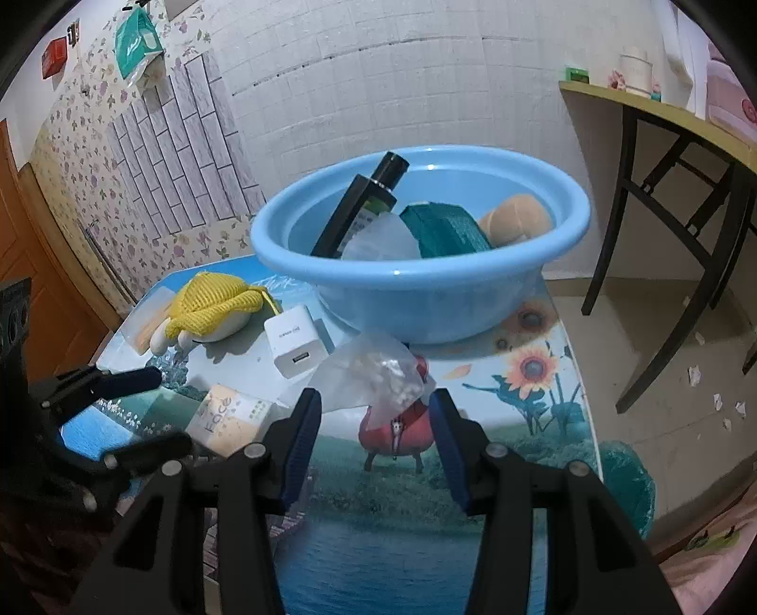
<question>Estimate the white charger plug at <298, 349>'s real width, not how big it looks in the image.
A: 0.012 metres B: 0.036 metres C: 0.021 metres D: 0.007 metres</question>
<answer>B</answer>
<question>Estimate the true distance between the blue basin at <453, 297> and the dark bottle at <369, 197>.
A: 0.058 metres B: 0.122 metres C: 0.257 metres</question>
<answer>B</answer>
